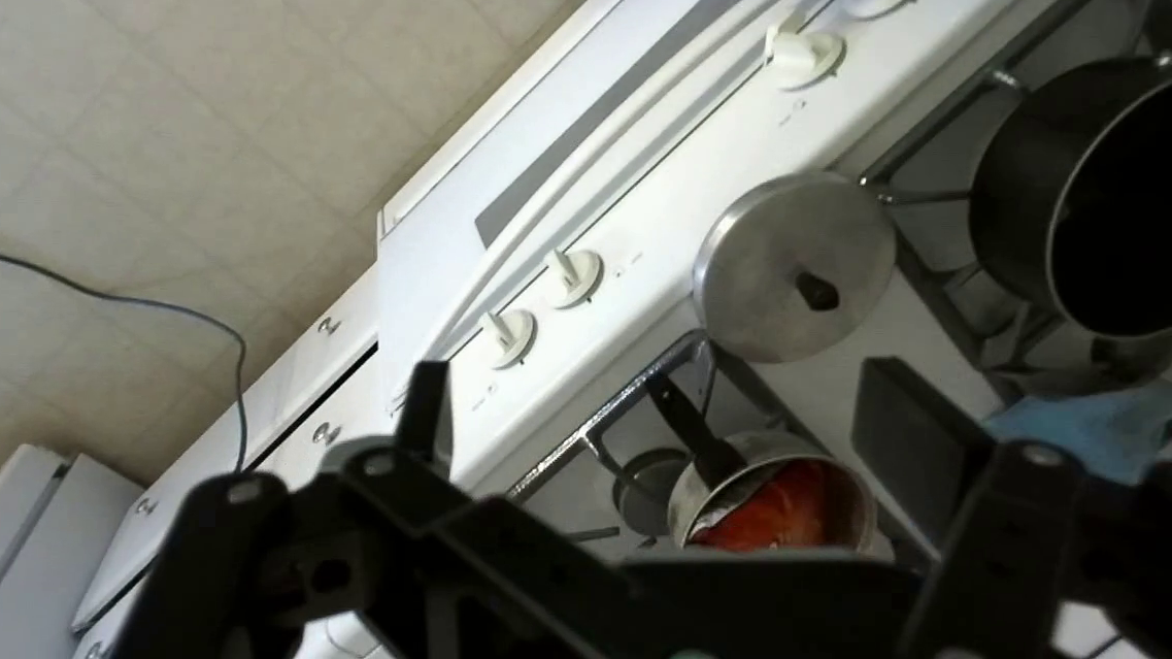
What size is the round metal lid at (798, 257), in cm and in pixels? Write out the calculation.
Physical size ≈ 15.0 cm
Edge pixels: (738, 356), (848, 178)
Apparent size = √((848 − 738)² + (356 − 178)²) = 209 px
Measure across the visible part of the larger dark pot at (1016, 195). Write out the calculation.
Physical size ≈ 16.8 cm
Edge pixels: (1070, 70), (1070, 321)
Apparent size = 321 − 70 = 251 px
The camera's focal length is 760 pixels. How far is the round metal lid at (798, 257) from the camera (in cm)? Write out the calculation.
Depth = focal length × physical size ÷ apparent size = 760 × 15.0 ÷ 209 = 54.5 cm
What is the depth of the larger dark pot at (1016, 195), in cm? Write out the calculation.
Depth = focal length × physical size ÷ apparent size = 760 × 16.8 ÷ 251 = 50.9 cm
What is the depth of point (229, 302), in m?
1.482
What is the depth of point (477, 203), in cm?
101.5
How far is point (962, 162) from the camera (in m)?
0.577
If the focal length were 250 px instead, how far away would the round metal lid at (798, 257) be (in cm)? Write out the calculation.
Depth = focal length × physical size ÷ apparent size = 250 × 15.0 ÷ 209 = 17.9 cm
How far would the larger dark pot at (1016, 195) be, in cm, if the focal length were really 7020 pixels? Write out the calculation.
Depth = focal length × physical size ÷ apparent size = 7020 × 16.8 ÷ 251 = 469.9 cm
